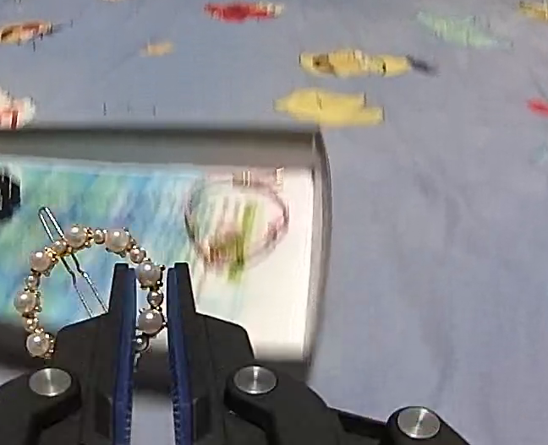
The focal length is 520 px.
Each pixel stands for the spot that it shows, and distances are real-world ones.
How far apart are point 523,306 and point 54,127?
34.1 centimetres

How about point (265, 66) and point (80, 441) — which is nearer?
point (80, 441)

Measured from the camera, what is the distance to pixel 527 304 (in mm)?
263

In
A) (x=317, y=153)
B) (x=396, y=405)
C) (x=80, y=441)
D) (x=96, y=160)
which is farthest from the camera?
(x=96, y=160)

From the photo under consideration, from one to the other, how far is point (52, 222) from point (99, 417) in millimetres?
271

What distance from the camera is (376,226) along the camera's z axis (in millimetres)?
320

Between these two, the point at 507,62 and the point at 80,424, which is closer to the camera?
the point at 80,424

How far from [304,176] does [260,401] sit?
0.285 meters

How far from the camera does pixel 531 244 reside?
30.5 cm

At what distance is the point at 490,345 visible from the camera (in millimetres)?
240

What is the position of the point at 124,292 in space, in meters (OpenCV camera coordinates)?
(-0.032, 0.016, 0.109)

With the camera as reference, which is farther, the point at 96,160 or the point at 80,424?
the point at 96,160

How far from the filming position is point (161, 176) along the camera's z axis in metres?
0.363

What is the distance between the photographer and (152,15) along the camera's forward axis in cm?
74.1

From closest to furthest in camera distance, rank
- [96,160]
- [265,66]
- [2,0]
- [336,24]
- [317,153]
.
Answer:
[317,153] → [96,160] → [265,66] → [336,24] → [2,0]

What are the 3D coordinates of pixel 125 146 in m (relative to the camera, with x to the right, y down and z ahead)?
(-0.108, -0.055, 0.366)

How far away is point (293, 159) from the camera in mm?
359

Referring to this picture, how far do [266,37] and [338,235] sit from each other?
1.387 ft

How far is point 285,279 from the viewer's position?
27.8 cm

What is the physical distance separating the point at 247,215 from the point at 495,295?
0.159 meters

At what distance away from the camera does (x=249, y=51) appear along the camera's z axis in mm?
605

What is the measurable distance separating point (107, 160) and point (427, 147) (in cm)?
25.1

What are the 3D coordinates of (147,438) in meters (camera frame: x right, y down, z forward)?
(-0.047, 0.089, 0.195)
